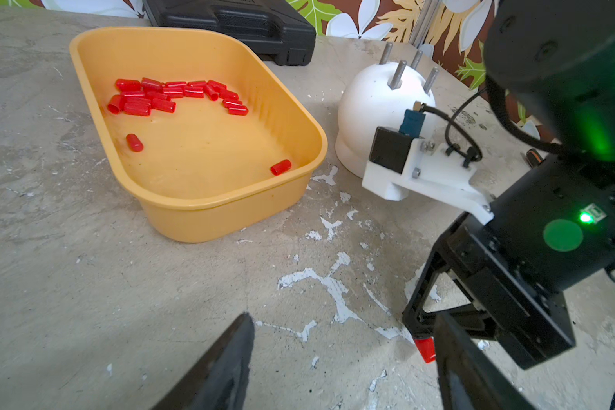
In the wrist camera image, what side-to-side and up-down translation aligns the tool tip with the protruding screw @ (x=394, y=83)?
right: 49 mm / up: 49 mm
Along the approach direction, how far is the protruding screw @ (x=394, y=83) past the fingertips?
about 219 mm
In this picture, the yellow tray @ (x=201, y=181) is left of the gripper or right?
left
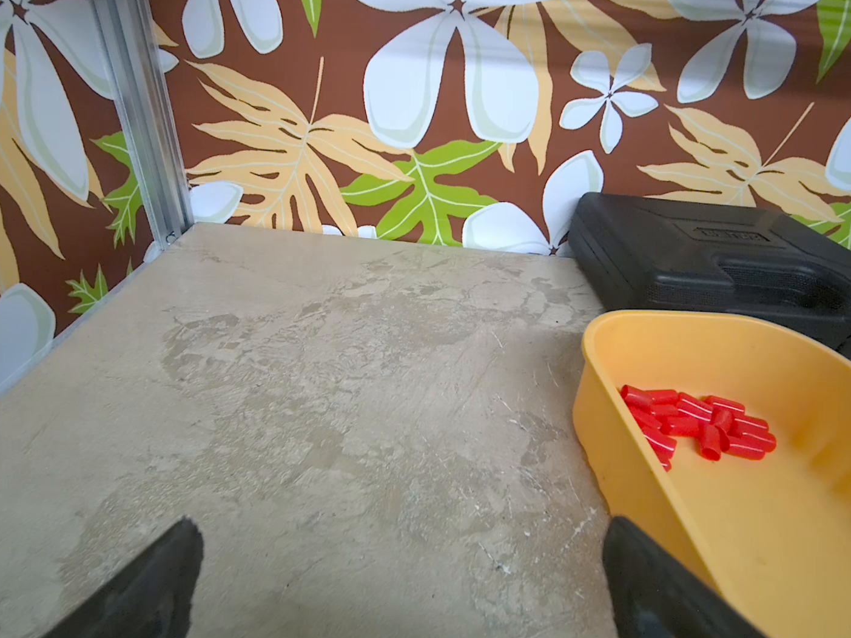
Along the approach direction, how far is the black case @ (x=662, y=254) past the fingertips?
about 263 mm
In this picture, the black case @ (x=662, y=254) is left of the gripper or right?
right
